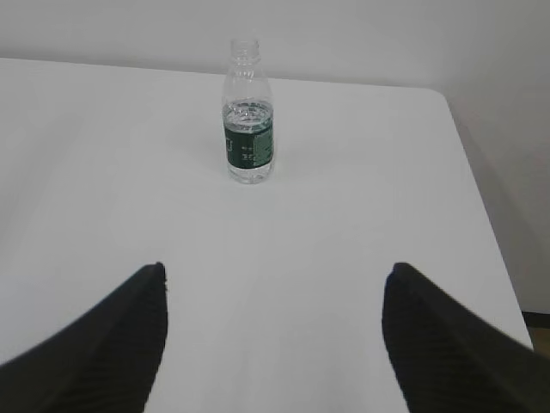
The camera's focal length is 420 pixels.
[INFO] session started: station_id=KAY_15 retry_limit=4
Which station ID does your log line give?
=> The station ID in the log line is KAY_15.
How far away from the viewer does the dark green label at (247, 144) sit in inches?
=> 19.4
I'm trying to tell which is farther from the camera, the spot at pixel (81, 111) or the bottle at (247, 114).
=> spot at pixel (81, 111)
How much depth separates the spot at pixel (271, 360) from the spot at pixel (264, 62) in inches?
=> 14.8
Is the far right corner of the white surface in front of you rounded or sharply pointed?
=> The far right corner of the white surface is rounded.
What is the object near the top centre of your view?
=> A clear bottle with a dark green label
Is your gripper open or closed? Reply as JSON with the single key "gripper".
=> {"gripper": "open"}
